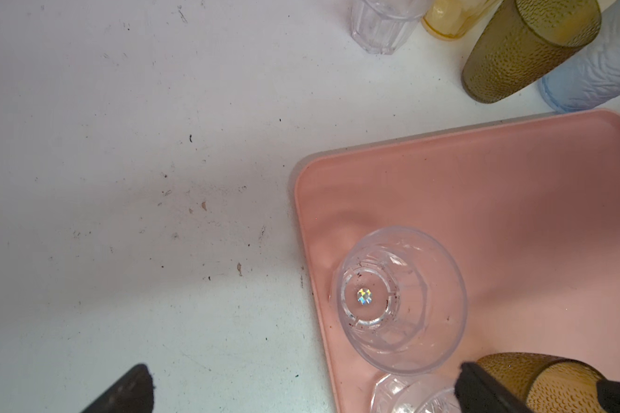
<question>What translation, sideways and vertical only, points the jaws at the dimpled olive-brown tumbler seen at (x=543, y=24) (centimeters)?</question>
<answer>Right 21.1cm, then up 9.6cm</answer>
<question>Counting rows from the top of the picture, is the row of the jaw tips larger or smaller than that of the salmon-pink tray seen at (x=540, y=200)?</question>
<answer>Larger</answer>
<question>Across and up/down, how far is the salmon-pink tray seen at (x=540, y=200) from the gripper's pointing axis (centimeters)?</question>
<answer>Right 24.0cm, then down 5.1cm</answer>
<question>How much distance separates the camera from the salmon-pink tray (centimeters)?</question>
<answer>Around 31.8cm</answer>
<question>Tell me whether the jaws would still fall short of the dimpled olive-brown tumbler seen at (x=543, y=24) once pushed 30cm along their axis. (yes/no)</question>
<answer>No</answer>
